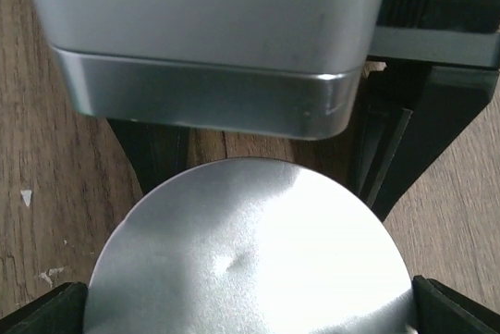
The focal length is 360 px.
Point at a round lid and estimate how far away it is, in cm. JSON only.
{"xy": [250, 276], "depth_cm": 8.7}
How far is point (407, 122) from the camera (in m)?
0.105
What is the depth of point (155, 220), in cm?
9.1
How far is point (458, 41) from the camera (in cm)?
9.1
